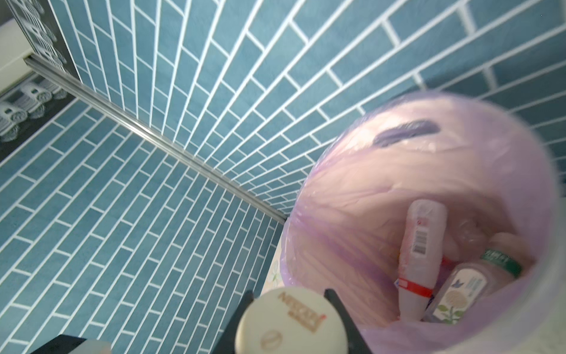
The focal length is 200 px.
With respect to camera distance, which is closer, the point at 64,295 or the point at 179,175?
the point at 64,295

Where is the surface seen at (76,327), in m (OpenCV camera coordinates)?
(-0.552, 0.376, 0.535)

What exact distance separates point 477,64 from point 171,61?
510 mm

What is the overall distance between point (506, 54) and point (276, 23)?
0.283 metres

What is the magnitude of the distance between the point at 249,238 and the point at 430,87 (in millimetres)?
769

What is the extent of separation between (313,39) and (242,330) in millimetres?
333

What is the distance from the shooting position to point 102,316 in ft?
1.856

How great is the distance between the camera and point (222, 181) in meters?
0.830

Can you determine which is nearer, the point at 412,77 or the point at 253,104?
the point at 412,77

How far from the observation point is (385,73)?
0.297 meters

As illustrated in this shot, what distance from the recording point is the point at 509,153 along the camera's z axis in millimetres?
143

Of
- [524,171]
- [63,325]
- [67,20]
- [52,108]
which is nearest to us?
[524,171]

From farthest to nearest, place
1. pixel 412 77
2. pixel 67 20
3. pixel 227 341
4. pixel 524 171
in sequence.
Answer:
pixel 67 20, pixel 412 77, pixel 524 171, pixel 227 341

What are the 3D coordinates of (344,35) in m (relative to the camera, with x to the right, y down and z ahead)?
(0.084, -0.178, 0.278)

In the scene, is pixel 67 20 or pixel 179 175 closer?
pixel 67 20

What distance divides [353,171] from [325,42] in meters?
0.186

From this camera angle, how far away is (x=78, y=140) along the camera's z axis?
62.1 centimetres

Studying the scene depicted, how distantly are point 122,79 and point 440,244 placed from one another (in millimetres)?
785

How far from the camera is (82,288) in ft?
1.825

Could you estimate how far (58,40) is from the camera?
0.509 metres

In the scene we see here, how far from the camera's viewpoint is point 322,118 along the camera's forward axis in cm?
40.8

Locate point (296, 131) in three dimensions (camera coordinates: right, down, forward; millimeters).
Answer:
(33, -95, 463)

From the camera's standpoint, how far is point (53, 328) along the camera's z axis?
512mm
